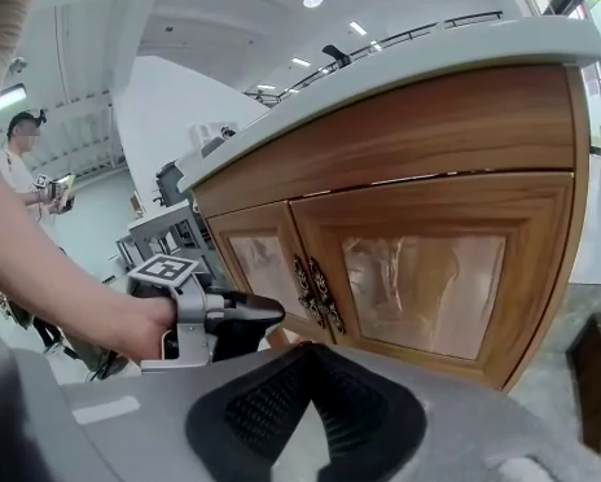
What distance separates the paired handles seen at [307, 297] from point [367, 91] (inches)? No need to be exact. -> 11 in.
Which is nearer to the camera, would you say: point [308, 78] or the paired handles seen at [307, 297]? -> The paired handles seen at [307, 297].
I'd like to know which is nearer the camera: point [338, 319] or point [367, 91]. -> Point [367, 91].
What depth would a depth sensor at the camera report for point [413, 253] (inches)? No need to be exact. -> 7 in.
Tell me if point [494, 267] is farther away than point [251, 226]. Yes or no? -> No.
